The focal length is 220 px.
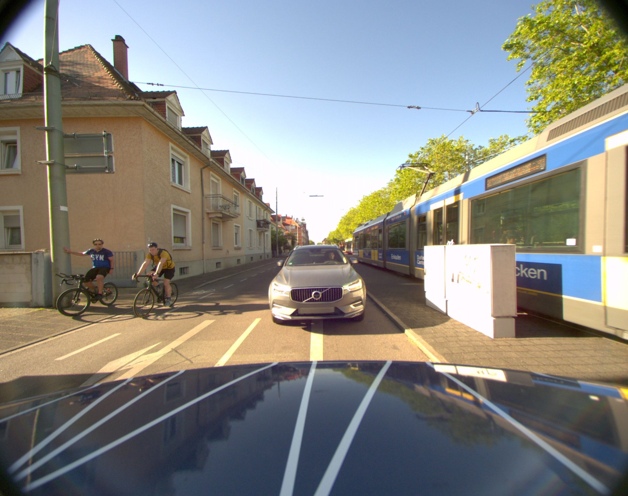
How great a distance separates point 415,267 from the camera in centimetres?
798

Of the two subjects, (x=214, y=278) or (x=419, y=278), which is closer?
(x=419, y=278)

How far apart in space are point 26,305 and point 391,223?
1257 centimetres

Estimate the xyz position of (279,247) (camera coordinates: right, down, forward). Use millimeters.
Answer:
(-6488, -535, 40071)

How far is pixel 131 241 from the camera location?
926cm

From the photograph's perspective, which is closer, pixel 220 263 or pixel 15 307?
pixel 15 307

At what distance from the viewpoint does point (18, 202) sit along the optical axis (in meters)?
9.21

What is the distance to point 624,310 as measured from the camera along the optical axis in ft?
8.36

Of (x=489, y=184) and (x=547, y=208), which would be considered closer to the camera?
(x=547, y=208)

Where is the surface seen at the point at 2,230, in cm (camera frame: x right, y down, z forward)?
(-1339, -83, 943)

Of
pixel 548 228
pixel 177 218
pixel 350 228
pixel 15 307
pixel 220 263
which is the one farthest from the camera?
pixel 350 228

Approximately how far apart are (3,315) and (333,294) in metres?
8.59

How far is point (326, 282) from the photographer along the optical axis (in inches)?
164

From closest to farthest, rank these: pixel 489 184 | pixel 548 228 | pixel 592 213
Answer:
pixel 592 213 → pixel 548 228 → pixel 489 184

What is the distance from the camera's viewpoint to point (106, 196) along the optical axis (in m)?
9.19

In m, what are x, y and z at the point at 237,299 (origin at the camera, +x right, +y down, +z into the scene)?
(-2.71, 1.71, 7.65)

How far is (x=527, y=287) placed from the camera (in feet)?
12.2

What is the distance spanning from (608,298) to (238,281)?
1250cm

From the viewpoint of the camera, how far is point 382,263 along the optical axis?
39.8ft

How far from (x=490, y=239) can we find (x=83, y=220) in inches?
595

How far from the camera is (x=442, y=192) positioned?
21.9 ft

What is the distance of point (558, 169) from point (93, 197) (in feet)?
46.4

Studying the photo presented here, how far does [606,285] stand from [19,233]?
17.2m
